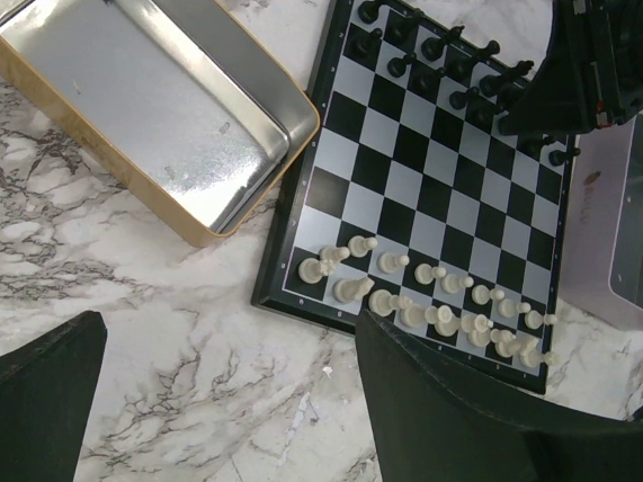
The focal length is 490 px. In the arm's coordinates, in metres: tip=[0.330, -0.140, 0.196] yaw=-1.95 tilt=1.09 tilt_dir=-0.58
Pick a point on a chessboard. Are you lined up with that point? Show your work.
Chessboard: at (411, 178)
Spot straight below the gripper: (138, 336)
Error right in the image: about 0.208 m
Error up in the image: about 0.127 m
Image right, in the arm's axes = (cos(yaw), sin(yaw)) = (cos(-1.95), sin(-1.95)) = (-0.370, -0.929)
Image up, in the arm's axes = (-sin(yaw), cos(yaw)) = (0.929, -0.370)
Move = error right * image right + error up * image up = 0.208 * (-0.370, -0.929) + 0.127 * (0.929, -0.370) = (0.041, -0.240) m
Goal = tip + move = (0.330, -0.140) + (0.041, -0.240) = (0.371, -0.380) m
Length of the move = sqrt(0.041^2 + (-0.240)^2) = 0.243 m
Lined up (within 0.02 m)? 0.243 >= 0.02, so no
